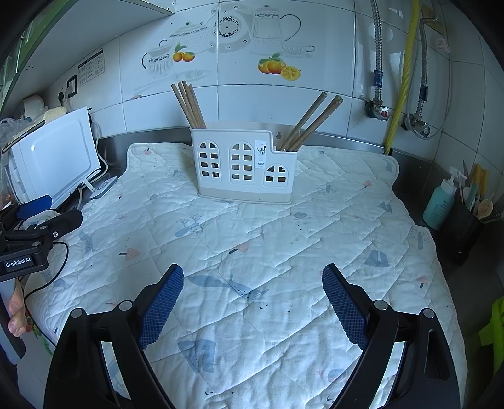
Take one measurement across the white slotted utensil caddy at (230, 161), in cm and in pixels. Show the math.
Physical size ~ 18.8 cm
Endpoints: (194, 161), (296, 163)
Size in the image = sqrt((296 - 194)**2 + (163 - 161)**2) = 102 px
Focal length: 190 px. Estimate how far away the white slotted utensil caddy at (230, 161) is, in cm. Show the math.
Depth = focal length * physical size / size in the image = 190 * 18.8 / 102 = 35.0 cm
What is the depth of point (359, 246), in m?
0.281
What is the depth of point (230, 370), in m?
0.146
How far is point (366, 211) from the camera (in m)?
0.358
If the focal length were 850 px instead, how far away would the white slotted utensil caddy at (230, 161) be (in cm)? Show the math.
Depth = focal length * physical size / size in the image = 850 * 18.8 / 102 = 156.7 cm
